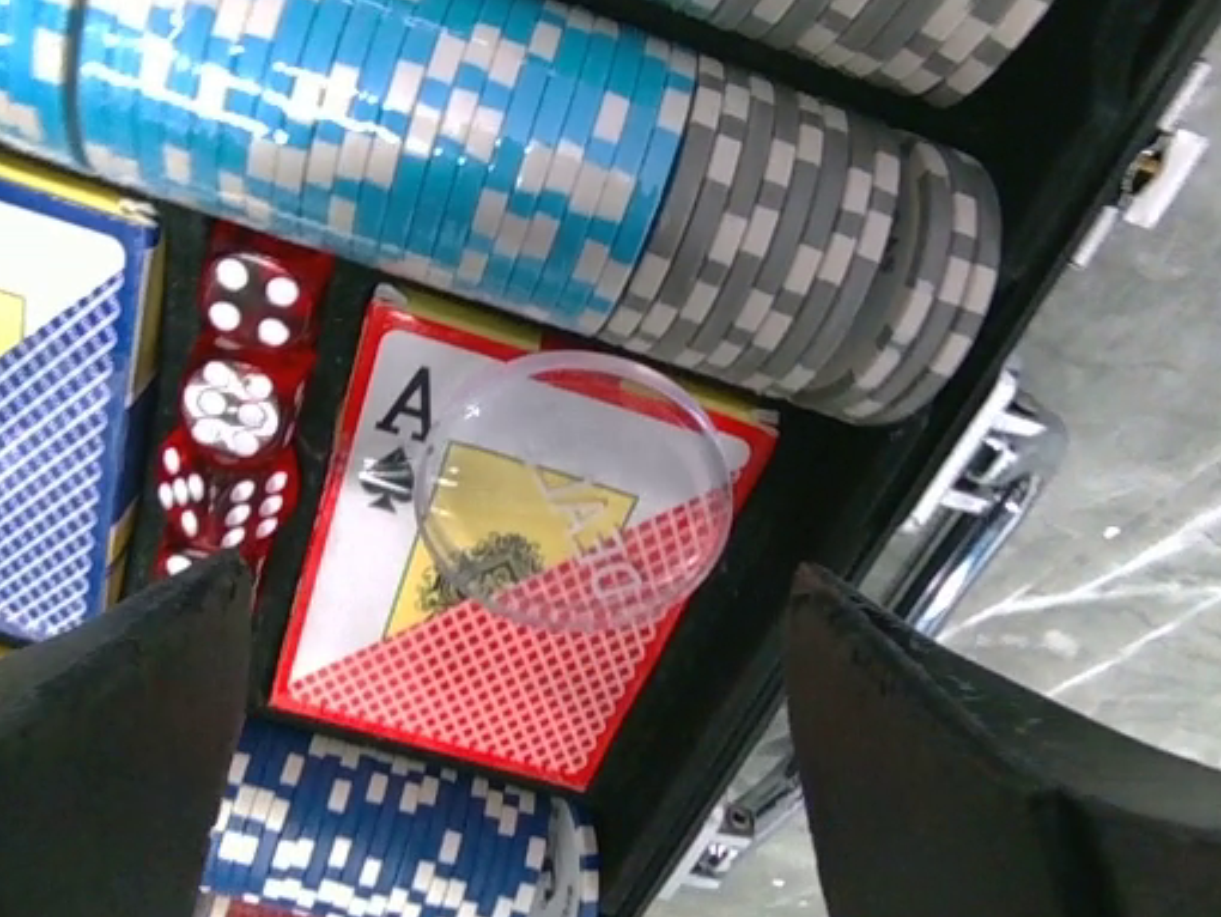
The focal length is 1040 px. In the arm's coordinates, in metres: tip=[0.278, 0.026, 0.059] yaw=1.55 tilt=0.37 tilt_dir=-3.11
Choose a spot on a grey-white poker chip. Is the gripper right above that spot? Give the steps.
Grey-white poker chip: pixel (695, 295)
Going straight down, the gripper lands at: (528, 503)
Gap right in the picture ~ 0.022 m
Gap up in the picture ~ 0.043 m
Picture right, in the arm's axes = (cos(yaw), sin(yaw)) = (cos(1.55), sin(1.55)) = (0.021, 1.000)
Picture up, in the arm's axes = (-sin(yaw), cos(yaw)) = (-1.000, 0.021)
Move = gap right * picture right + gap up * picture up = 0.022 * (0.021, 1.000) + 0.043 * (-1.000, 0.021) = (-0.043, 0.023) m
Target = tip + move = (0.278, 0.026) + (-0.043, 0.023) = (0.235, 0.049) m
Length of the move = sqrt((-0.043)**2 + 0.023**2) = 0.049 m
Lined up (within 0.02 m)? 0.049 >= 0.02, so no
